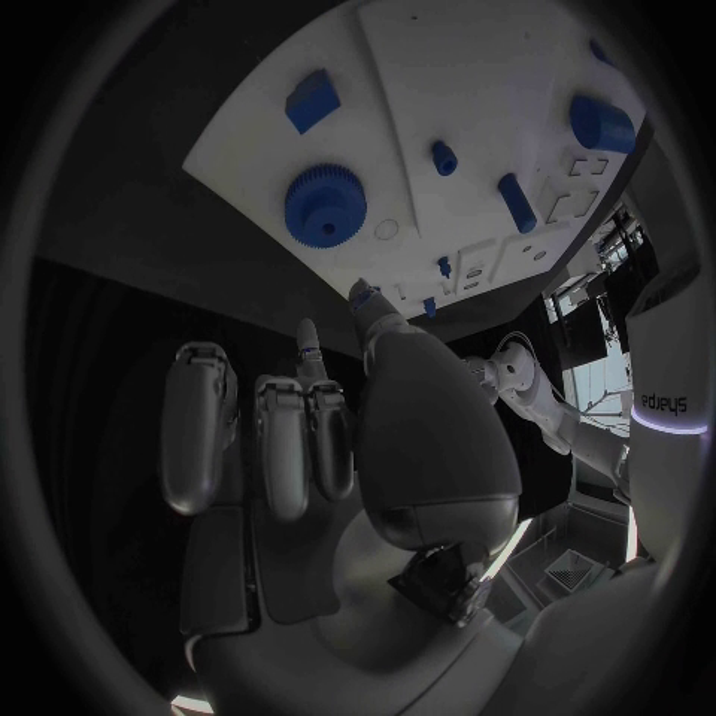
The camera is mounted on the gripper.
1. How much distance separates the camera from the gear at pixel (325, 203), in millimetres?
111
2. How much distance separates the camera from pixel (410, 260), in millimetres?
221
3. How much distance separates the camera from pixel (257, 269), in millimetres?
185
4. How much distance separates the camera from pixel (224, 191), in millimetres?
100
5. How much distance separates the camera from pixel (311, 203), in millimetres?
112
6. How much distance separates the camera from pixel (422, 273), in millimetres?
251
